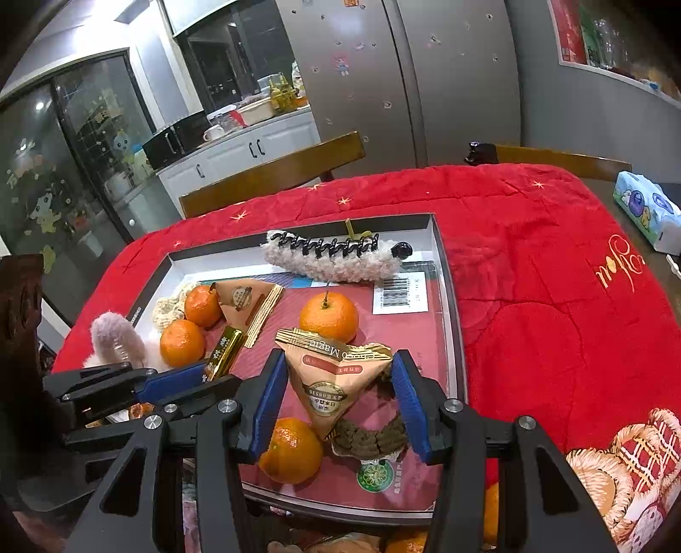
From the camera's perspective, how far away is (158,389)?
11.9 centimetres

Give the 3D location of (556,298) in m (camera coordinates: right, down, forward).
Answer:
(0.173, 0.007, 0.156)

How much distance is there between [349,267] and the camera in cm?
19.4

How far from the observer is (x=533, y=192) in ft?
0.82

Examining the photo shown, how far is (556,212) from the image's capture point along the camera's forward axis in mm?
216

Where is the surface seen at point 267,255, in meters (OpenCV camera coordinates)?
(-0.063, -0.029, 0.223)

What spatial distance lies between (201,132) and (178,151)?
8.82 inches

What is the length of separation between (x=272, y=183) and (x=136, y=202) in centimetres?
168.5

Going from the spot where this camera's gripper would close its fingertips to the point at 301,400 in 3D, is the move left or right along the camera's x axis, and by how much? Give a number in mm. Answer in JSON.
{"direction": "left", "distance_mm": 20}

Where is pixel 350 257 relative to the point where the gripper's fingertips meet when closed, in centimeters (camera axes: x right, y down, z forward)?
(0.7, -6.0, 6.4)

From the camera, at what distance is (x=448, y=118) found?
82.3cm

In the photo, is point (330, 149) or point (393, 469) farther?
point (330, 149)

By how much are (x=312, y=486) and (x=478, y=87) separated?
121.0 cm

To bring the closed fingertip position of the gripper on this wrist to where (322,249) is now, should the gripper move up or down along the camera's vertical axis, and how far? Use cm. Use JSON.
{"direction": "up", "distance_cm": 6.7}

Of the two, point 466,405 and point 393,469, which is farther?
point 393,469

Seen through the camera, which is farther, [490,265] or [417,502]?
[490,265]

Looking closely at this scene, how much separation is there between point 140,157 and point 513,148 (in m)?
2.33

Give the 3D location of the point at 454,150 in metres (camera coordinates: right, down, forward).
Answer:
(0.484, -0.584, 0.921)

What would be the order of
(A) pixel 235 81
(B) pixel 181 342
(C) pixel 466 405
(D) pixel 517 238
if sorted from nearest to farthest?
(C) pixel 466 405 < (B) pixel 181 342 < (D) pixel 517 238 < (A) pixel 235 81

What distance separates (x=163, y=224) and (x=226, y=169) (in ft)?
2.66

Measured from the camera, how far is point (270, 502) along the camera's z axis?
0.09 m

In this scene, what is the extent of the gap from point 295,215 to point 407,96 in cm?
85.9

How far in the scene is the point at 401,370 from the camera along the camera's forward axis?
0.345 ft

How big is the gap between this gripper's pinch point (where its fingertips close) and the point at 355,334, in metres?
0.04

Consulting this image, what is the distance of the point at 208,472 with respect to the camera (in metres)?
0.05

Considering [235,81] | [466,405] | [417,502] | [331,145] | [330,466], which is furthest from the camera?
[235,81]

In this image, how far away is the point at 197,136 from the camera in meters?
1.42
